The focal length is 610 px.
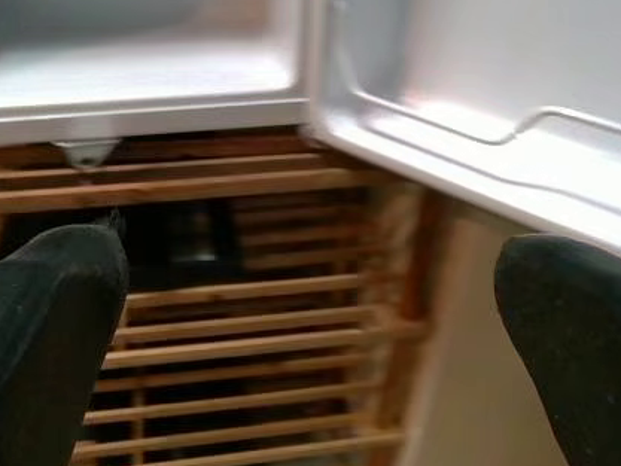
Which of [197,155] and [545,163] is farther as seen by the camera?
[197,155]

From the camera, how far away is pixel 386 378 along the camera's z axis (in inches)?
26.67

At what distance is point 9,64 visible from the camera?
49.9 cm

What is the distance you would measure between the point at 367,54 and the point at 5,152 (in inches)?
11.61

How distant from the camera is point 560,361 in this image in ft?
0.29

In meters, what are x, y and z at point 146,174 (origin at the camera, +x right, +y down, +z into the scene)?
(-0.124, -0.044, 0.449)

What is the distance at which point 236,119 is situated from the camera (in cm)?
47.9

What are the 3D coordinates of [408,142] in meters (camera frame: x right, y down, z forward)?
(0.054, -0.050, 0.336)

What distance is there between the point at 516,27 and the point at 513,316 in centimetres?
25.3

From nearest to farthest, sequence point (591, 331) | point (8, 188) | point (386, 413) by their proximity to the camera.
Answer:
point (591, 331) < point (8, 188) < point (386, 413)

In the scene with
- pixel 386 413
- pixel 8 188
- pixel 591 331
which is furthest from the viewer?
pixel 386 413

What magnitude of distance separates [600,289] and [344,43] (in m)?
0.30

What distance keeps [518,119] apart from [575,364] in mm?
264

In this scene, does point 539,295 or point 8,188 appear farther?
point 8,188

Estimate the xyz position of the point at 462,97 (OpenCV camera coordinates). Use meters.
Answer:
(0.087, -0.078, 0.348)

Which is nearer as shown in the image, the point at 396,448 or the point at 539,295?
the point at 539,295

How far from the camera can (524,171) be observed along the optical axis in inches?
11.95

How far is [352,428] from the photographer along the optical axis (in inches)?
29.92

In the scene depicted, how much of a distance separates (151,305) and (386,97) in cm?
34.2

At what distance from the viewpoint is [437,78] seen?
0.36m

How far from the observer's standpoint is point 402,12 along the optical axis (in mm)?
352

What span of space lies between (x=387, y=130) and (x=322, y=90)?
0.05 m

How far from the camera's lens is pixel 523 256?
0.314 feet
